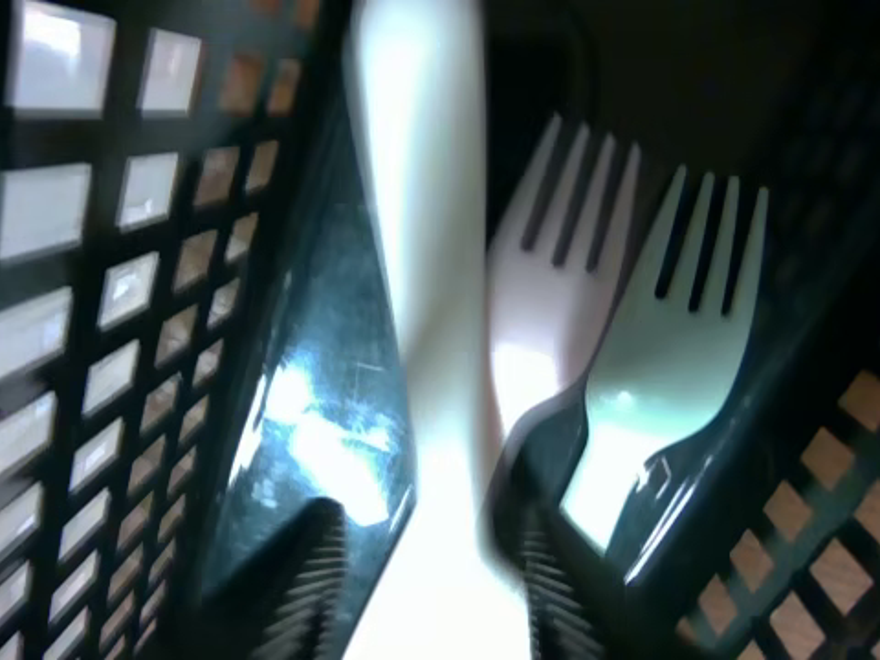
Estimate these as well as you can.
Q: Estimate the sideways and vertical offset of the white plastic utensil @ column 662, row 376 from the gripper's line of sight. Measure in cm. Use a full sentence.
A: To point right at the white plastic utensil @ column 662, row 376, I need to shift 4.2 centimetres to the right and 1.8 centimetres up.
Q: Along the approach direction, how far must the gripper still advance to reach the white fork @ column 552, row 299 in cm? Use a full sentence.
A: The white fork @ column 552, row 299 lies ahead of the gripper tips, along the gripper axis, by 2.6 centimetres.
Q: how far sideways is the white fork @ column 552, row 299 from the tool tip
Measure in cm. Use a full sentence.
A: Measured left/right from the fingertips, the white fork @ column 552, row 299 sits 2.1 centimetres to the right.
